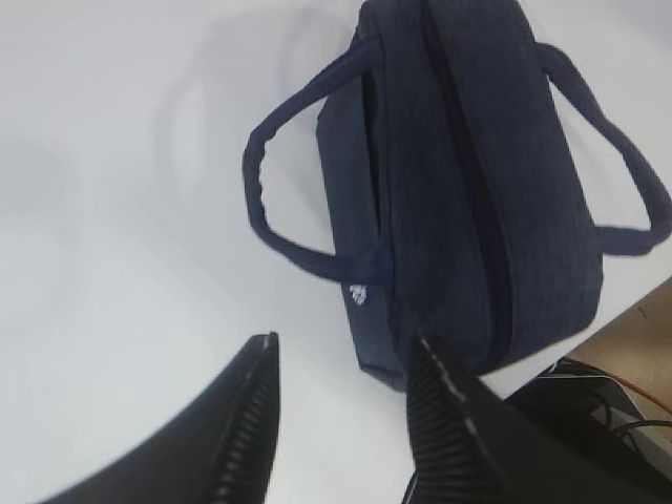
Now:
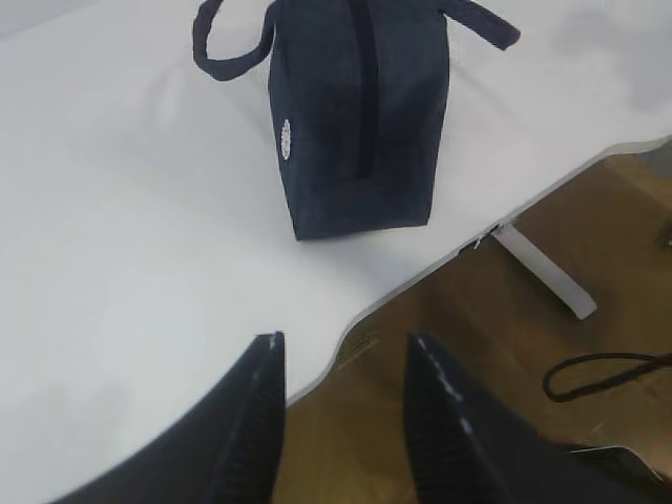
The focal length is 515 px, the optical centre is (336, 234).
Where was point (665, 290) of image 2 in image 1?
out of view
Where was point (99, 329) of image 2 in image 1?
hidden
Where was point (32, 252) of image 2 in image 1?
[60, 381]
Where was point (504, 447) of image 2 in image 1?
on the gripper
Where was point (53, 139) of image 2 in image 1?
[52, 214]
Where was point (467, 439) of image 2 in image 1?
on the gripper
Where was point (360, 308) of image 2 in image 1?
hidden
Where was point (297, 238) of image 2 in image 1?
[355, 375]
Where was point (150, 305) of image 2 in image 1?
hidden
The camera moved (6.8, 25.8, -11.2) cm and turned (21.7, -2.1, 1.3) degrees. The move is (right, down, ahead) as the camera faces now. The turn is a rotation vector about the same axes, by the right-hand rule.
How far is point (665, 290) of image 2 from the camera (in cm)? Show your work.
In image 1: out of view, so can't triangulate
Estimated depth ≈ 111.3 cm
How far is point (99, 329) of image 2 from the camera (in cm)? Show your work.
In image 1: hidden, so can't triangulate
Estimated depth ≈ 42.6 cm
